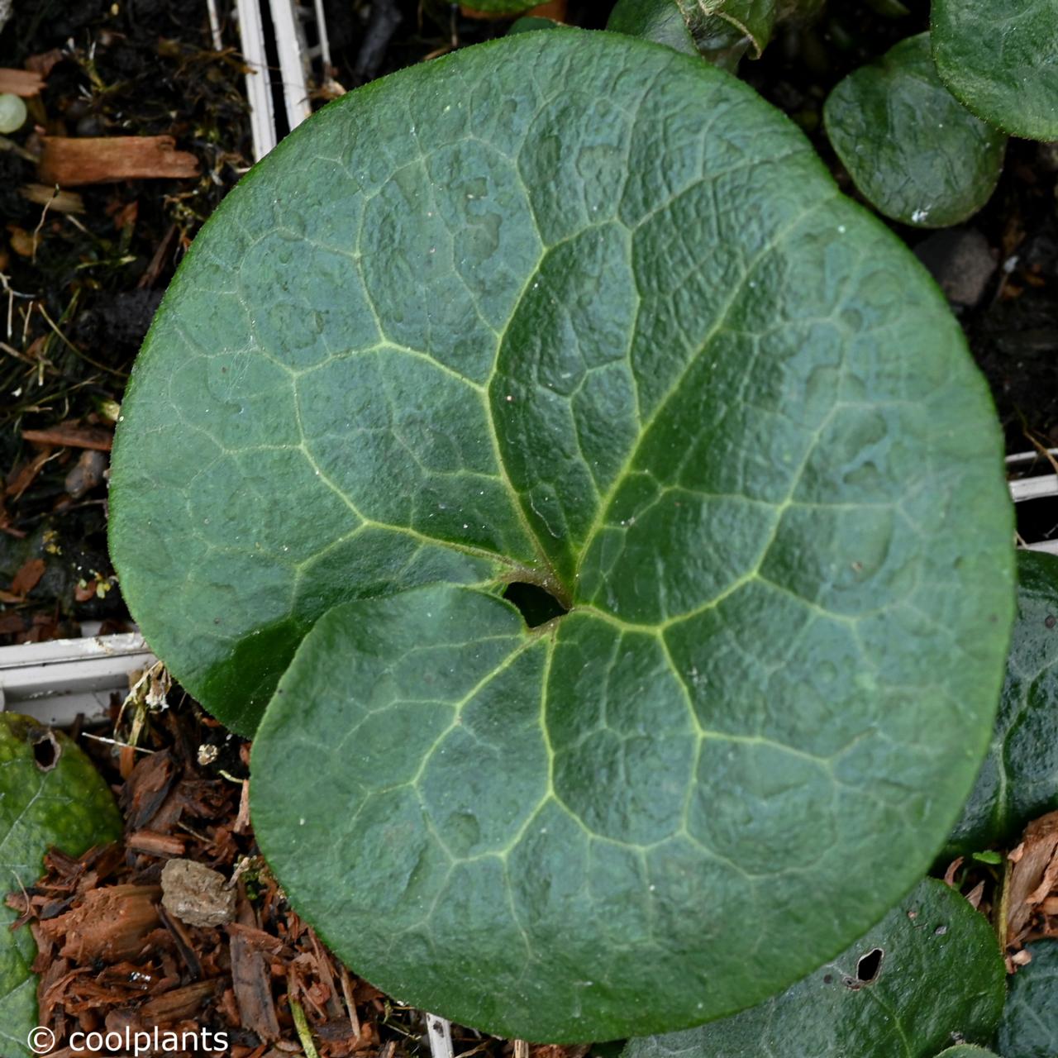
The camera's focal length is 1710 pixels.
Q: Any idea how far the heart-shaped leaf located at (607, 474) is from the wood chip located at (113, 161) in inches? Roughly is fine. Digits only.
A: 3
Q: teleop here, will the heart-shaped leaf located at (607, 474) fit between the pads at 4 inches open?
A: yes
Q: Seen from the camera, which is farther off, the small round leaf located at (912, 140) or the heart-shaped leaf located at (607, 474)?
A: small round leaf
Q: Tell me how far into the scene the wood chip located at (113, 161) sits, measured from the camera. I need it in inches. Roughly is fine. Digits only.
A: 7
